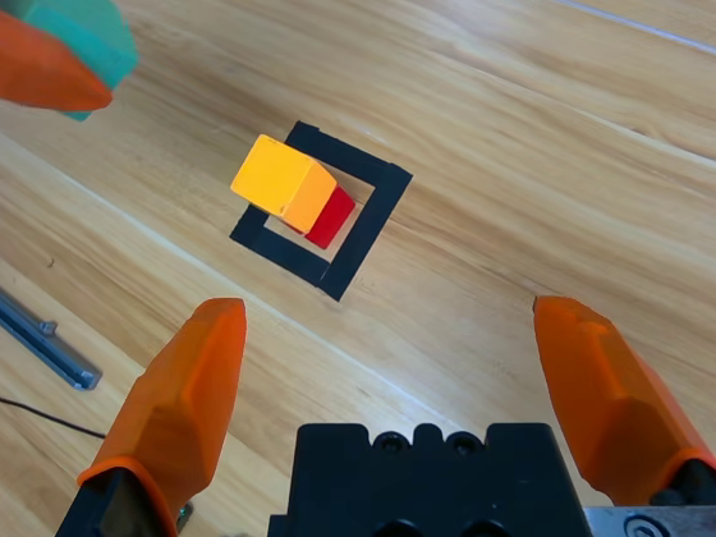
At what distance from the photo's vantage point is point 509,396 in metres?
0.30

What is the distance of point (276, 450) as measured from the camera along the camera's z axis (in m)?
0.34

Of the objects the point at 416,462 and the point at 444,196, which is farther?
the point at 444,196

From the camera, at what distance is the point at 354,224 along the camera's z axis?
0.35 m

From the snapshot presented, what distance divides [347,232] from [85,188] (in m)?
0.24

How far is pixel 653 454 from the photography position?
9.6cm

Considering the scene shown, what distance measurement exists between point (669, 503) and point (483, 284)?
0.24 meters

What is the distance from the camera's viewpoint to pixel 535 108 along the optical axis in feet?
1.10

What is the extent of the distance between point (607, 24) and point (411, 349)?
0.832ft

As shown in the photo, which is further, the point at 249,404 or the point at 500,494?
the point at 249,404

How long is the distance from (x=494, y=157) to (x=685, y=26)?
0.15 meters

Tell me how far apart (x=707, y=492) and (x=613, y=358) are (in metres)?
0.03

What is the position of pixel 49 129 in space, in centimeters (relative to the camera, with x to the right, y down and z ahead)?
(-27.5, -12.4, 45.4)

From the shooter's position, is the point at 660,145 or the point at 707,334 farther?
the point at 660,145

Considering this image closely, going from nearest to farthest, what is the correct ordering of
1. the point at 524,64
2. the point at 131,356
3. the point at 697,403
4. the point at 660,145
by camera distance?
the point at 697,403 < the point at 660,145 < the point at 524,64 < the point at 131,356

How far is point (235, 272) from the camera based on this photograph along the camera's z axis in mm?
374

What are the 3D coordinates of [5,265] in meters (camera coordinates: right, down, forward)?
(-0.305, -0.003, 0.437)

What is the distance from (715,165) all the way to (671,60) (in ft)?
0.24

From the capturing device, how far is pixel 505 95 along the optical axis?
1.128 feet

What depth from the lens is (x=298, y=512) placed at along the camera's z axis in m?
0.07

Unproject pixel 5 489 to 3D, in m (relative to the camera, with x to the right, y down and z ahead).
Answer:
(-0.279, 0.174, 0.393)

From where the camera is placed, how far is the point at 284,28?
40.5 centimetres

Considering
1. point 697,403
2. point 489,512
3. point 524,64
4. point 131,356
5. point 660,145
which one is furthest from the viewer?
point 131,356
